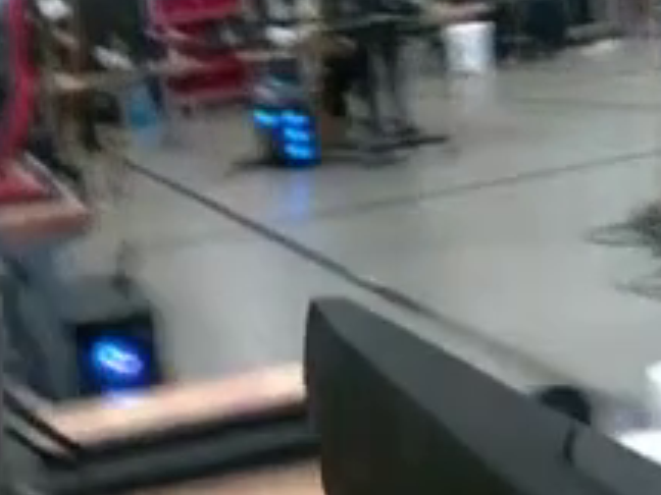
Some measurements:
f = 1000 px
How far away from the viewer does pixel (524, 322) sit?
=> That's 353.4 centimetres.
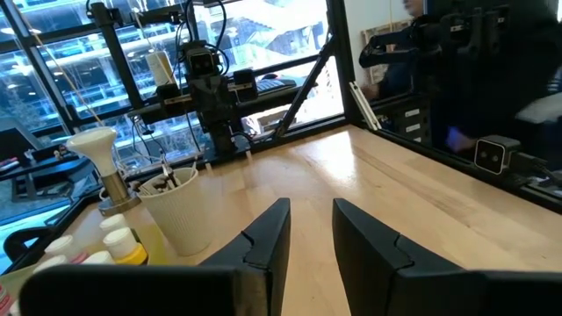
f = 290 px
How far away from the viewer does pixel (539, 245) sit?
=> That's 28.6 centimetres.
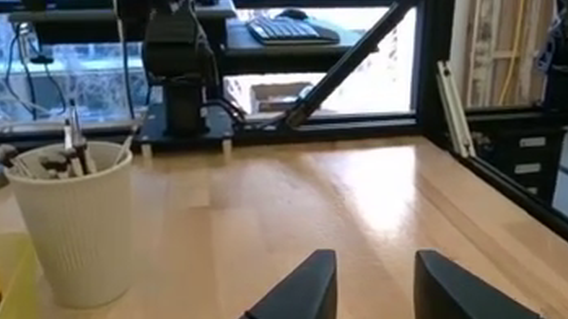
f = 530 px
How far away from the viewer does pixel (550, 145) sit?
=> That's 83.8 centimetres.
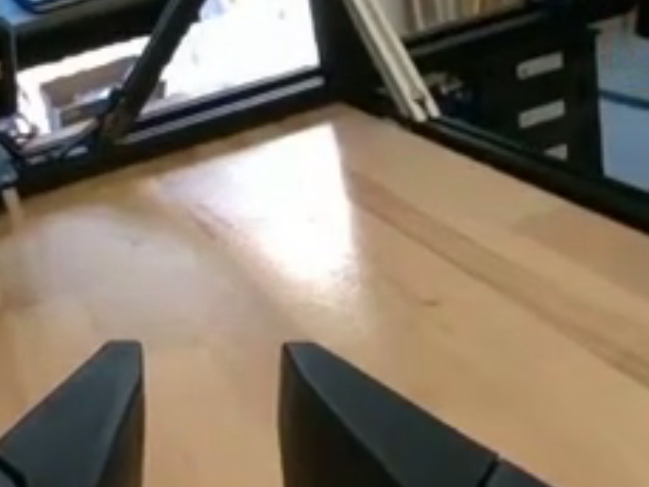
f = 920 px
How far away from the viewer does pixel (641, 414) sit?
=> That's 38.7 centimetres.
